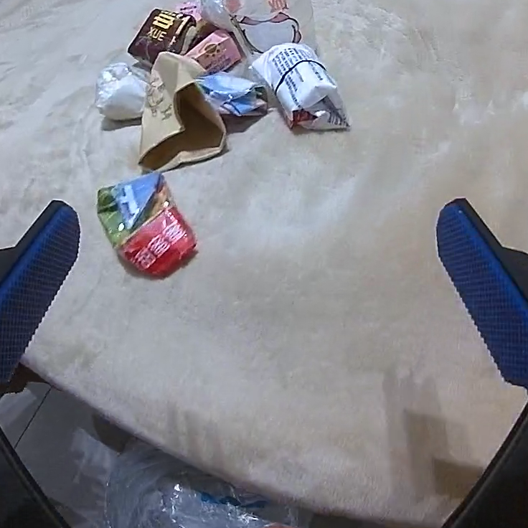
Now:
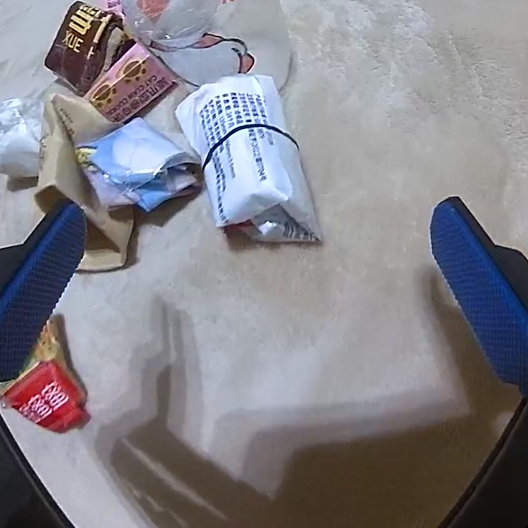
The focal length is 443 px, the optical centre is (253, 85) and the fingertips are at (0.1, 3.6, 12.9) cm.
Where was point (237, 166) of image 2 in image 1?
[304, 76]
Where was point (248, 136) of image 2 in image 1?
[308, 64]
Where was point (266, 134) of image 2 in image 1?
[318, 65]
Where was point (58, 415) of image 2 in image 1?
[174, 250]
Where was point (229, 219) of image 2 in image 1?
[300, 104]
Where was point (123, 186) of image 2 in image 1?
[225, 100]
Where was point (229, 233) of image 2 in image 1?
[292, 126]
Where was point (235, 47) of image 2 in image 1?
[293, 25]
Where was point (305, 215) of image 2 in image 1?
[342, 107]
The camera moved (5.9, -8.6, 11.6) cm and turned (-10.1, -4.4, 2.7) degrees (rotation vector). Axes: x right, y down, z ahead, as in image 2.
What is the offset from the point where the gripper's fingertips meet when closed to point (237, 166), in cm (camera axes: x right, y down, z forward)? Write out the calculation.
Same point in image 1: (304, 76)
Lens distortion: small
Without the rotation = (304, 76) rotated by (10.1, 4.4, -2.7) degrees = (338, -7)
Disparity in y = -7 - 166 = -173 px
Pixels from centre = -7 - 85 = -92 px
Depth = (focal length * move down - pixels from centre * move ahead) / disparity = (443 * (-8.6) - (-92) * 11.6) / (-173) = (-3809.8 - (-1067.2)) / (-173) = -2742.6 / (-173) = 15.9 cm
Right of the camera = (x - centre x) * depth / focal length = (237 - 253) * 15.9 / 443 = -0.6 cm
Down from the camera = (y - centre y) * depth / focal length = (166 - 85) * 15.9 / 443 = 2.9 cm
From the fingertips = (right, down, depth) - fingertips = (-0.6, 2.9, 15.9) - (0.1, 3.6, 12.9) = (-0.7, -0.7, 3.0) cm
Between the fingers? no
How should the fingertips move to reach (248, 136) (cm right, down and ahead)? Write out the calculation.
Same point in image 1: (308, 64)
Lens distortion: small
Without the rotation = (308, 64) rotated by (10.1, 4.4, -2.7) degrees = (342, -20)
Disparity in y = -20 - 136 = -156 px
Pixels from centre = -20 - 85 = -105 px
Depth = (focal length * move down - pixels from centre * move ahead) / disparity = (443 * (-8.6) - (-105) * 11.6) / (-156) = (-3809.8 - (-1218)) / (-156) = -2591.8 / (-156) = 16.6 cm
Right of the camera = (x - centre x) * depth / focal length = (248 - 253) * 16.6 / 443 = -0.2 cm
Down from the camera = (y - centre y) * depth / focal length = (136 - 85) * 16.6 / 443 = 1.9 cm
From the fingertips = (right, down, depth) - fingertips = (-0.2, 1.9, 16.6) - (0.1, 3.6, 12.9) = (-0.3, -1.7, 3.7) cm
Between the fingers? no
